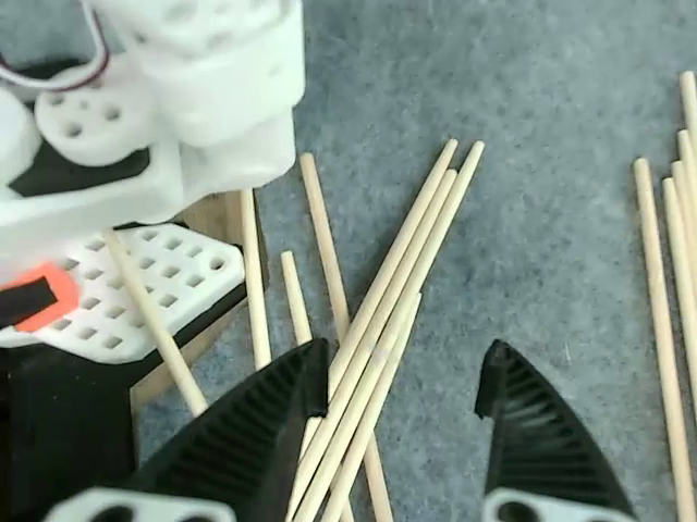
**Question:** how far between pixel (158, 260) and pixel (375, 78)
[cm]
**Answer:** 11.8 cm

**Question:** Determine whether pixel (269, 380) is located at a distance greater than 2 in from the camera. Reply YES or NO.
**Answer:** YES

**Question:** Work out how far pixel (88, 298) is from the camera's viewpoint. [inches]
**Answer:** 6.6 in

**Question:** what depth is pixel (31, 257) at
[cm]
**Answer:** 15.0 cm

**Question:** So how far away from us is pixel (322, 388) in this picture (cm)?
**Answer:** 11.9 cm

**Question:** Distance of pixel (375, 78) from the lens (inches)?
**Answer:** 8.4 in

